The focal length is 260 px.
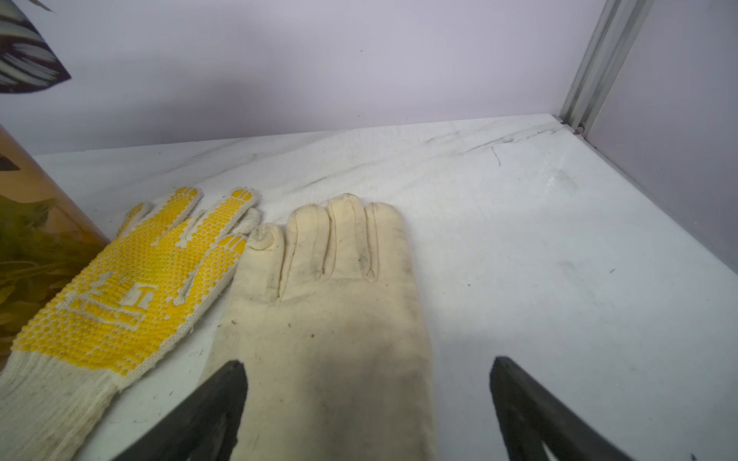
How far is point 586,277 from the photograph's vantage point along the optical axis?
0.18 meters

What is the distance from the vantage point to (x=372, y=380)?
0.13m

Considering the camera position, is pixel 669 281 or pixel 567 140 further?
pixel 567 140

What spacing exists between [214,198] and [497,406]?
0.28 metres

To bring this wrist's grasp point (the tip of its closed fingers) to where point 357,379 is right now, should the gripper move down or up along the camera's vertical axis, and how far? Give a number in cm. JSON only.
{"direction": "down", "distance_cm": 2.2}

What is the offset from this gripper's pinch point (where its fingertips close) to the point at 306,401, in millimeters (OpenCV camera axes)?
(-29, 31, 33)

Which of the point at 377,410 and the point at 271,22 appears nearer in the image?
the point at 377,410

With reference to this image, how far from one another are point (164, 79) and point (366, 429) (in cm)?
45.7

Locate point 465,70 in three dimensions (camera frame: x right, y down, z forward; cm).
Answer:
(13.4, -19.1, 34.2)

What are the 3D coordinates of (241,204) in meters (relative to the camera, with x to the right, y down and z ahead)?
(-0.115, -0.018, 0.243)

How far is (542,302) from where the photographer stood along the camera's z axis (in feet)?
0.57

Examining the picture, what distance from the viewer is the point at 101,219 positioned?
26.2 centimetres

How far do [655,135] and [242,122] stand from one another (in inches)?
20.17

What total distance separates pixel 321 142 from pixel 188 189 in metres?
0.16

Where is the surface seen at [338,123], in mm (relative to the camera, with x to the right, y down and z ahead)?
(-38, -142, 388)

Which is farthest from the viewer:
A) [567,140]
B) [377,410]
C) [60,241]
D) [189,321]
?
[567,140]

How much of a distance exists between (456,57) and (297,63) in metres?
0.21

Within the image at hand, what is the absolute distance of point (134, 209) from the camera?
0.25 metres

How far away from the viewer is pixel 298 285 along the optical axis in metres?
0.17

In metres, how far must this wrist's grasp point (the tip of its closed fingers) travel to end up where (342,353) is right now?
0.05

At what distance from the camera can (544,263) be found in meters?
0.20

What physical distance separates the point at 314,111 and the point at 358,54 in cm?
9.4

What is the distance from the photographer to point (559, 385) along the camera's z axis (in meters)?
0.14

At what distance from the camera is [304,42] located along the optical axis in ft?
1.08

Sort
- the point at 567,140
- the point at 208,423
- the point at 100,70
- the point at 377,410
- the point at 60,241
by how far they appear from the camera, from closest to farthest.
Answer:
1. the point at 208,423
2. the point at 377,410
3. the point at 60,241
4. the point at 567,140
5. the point at 100,70

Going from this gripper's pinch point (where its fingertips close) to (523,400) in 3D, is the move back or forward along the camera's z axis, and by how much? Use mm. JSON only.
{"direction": "back", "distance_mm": 19}

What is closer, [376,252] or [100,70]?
[376,252]
